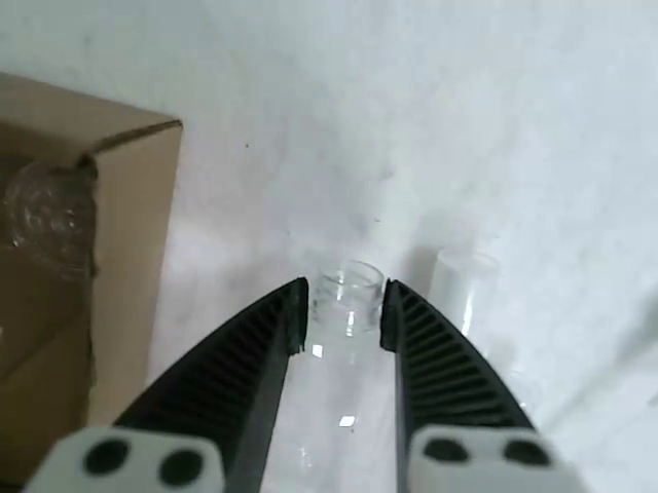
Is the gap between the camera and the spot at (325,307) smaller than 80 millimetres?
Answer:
no
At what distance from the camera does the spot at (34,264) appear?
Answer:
about 143 millimetres
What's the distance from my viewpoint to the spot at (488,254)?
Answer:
about 147 millimetres
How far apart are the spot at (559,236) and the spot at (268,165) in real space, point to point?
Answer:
about 93 millimetres
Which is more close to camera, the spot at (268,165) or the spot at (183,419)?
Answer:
the spot at (183,419)
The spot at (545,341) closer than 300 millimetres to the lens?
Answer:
yes
